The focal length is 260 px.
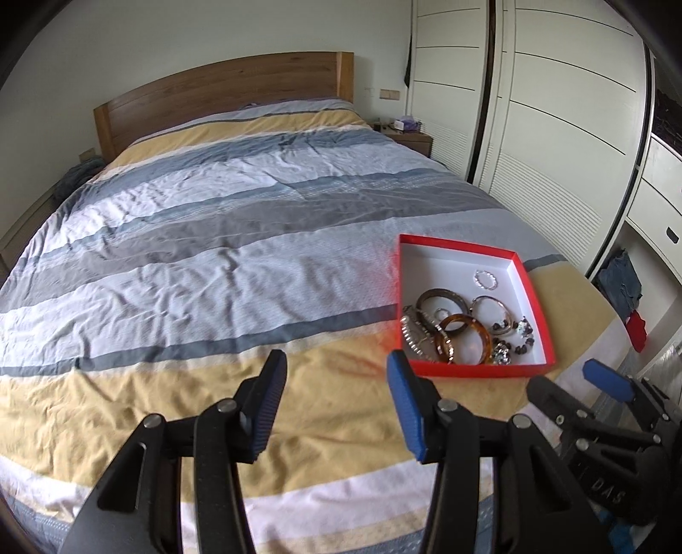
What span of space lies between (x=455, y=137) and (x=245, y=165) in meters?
1.331

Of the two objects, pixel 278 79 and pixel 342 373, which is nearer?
pixel 342 373

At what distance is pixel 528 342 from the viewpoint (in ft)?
0.903

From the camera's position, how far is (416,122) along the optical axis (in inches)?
62.34

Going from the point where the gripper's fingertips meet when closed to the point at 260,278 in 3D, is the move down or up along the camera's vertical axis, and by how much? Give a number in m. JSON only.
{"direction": "up", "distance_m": 0.046}

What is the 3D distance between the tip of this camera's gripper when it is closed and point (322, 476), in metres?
0.144

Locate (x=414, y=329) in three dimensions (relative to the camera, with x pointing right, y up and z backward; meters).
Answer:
(0.092, -0.051, -0.301)

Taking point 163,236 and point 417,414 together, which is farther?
point 163,236

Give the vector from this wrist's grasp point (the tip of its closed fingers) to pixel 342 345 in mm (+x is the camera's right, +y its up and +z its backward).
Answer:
(6, -30, -155)

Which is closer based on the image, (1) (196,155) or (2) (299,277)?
(2) (299,277)

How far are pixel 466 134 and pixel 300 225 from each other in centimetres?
141.5

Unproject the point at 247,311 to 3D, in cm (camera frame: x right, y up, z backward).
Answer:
(-11.3, -3.2, -31.6)

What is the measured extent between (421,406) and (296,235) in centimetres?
38.2

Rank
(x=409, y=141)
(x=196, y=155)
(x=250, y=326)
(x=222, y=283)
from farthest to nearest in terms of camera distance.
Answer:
(x=409, y=141) → (x=196, y=155) → (x=222, y=283) → (x=250, y=326)

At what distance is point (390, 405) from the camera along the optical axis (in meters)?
0.232

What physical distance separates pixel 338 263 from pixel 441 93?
169.2 cm

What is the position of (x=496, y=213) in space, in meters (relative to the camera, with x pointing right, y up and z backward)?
(0.371, 0.171, -0.514)

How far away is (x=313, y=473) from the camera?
18.8cm

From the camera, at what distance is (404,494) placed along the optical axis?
0.166 m

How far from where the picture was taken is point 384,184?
608mm

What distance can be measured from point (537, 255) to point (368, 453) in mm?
482

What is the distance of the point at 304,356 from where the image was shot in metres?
0.273

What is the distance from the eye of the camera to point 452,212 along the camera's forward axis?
0.501 meters

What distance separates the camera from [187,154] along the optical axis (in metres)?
0.899

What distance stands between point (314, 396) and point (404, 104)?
7.196 feet

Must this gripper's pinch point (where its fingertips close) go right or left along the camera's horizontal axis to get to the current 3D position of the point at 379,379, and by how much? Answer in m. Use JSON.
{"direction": "right", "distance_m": 0.043}

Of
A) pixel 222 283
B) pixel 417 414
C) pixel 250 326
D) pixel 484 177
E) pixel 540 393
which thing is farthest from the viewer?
pixel 484 177
